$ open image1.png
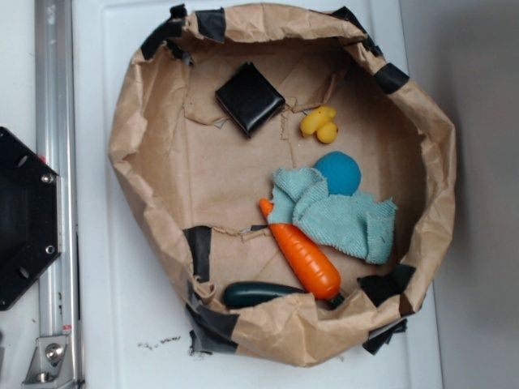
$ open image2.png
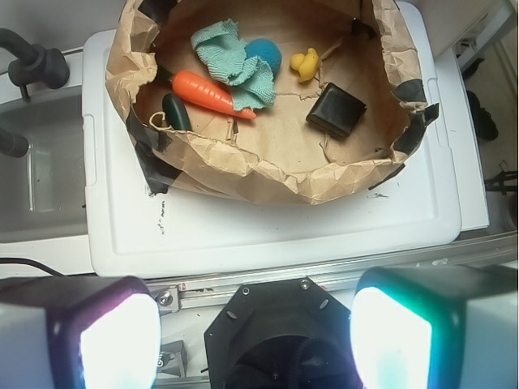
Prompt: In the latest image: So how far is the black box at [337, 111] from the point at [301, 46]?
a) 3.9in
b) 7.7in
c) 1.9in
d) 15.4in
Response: a

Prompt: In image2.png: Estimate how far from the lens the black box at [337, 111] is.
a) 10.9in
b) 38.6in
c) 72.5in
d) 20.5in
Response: a

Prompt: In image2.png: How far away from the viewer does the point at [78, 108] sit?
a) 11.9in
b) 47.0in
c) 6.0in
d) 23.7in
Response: a

